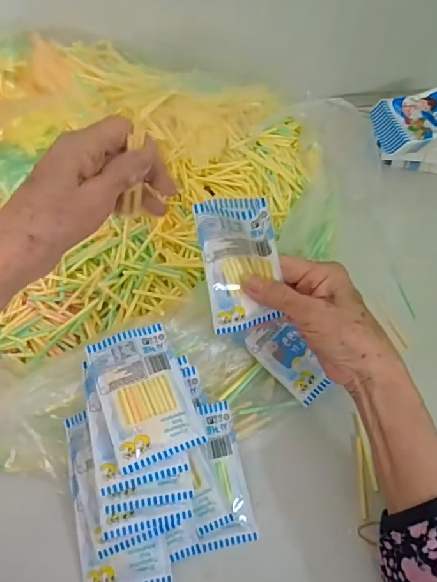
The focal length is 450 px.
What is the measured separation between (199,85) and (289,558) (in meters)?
0.508

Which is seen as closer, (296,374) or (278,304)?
(278,304)

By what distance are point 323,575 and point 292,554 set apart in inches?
0.98

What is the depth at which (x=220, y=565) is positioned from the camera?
329 mm

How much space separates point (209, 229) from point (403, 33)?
0.485 m

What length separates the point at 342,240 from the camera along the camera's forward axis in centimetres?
48.5

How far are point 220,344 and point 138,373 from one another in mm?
78

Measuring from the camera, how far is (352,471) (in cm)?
36.0

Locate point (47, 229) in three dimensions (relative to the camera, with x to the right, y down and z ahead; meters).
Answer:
(-0.096, -0.035, 0.253)

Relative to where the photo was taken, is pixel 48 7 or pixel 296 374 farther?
pixel 48 7

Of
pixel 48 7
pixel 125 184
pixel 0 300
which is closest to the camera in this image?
pixel 0 300

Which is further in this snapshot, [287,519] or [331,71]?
[331,71]

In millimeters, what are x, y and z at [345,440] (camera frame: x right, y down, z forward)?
(105, 124, 373)

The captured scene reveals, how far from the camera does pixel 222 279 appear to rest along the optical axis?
1.113 ft

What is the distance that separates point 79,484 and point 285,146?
0.403 metres

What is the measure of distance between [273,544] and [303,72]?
23.40 inches

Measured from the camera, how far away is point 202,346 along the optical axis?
0.388 m

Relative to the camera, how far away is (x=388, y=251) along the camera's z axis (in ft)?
1.517

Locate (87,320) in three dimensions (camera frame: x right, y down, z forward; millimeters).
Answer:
(-128, 28, 439)

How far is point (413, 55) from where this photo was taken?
2.027 feet

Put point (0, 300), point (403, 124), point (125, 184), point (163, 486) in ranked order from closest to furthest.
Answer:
point (0, 300), point (125, 184), point (163, 486), point (403, 124)

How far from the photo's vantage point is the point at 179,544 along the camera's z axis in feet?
1.084

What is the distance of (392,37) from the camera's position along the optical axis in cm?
61.1
